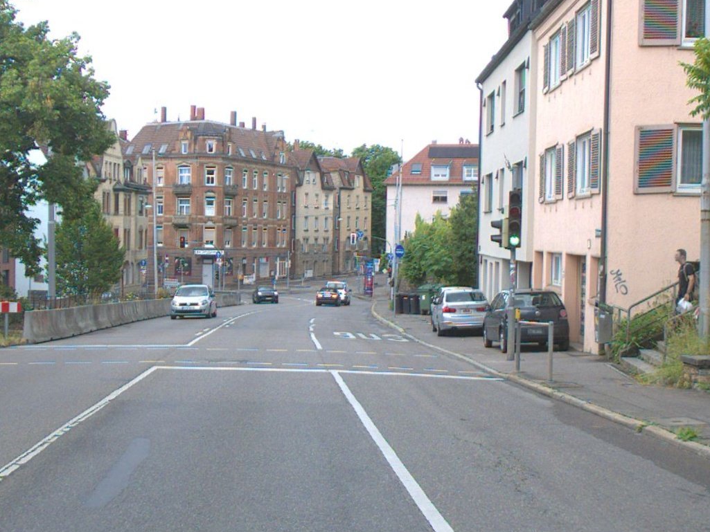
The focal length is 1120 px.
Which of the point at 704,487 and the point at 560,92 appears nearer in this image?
the point at 704,487

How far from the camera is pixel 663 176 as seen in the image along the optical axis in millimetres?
23892

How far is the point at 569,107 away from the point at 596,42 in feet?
11.3

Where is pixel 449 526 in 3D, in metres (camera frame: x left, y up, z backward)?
(-0.61, -1.62, -7.32)

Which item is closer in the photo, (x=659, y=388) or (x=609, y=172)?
(x=659, y=388)

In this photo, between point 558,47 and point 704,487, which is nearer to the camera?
point 704,487

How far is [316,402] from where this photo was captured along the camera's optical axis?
15.2 m

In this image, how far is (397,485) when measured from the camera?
8.85 meters

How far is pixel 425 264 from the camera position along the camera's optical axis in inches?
1918

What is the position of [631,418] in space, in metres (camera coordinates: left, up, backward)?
(-3.45, -1.82, -14.10)

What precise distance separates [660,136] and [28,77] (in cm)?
2158

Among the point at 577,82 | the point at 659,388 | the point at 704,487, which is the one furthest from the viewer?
the point at 577,82

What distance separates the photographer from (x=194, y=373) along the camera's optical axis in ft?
64.3

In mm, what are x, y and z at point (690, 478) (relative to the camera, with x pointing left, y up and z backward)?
(-2949, -1787, -9950)

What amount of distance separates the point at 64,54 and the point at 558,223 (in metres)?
16.6

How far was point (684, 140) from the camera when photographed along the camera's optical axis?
2398 centimetres

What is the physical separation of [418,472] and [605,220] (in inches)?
619

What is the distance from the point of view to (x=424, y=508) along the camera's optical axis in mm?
7892

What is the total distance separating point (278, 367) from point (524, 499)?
13416 mm

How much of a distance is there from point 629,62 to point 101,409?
48.1 ft

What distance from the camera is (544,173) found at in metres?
31.7

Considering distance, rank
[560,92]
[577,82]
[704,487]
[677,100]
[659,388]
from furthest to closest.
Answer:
[560,92]
[577,82]
[677,100]
[659,388]
[704,487]

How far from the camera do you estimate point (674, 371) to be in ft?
61.4
